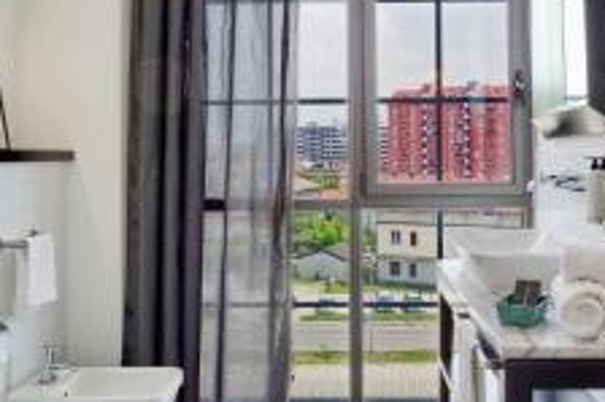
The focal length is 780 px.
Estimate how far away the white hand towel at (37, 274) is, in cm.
259.8
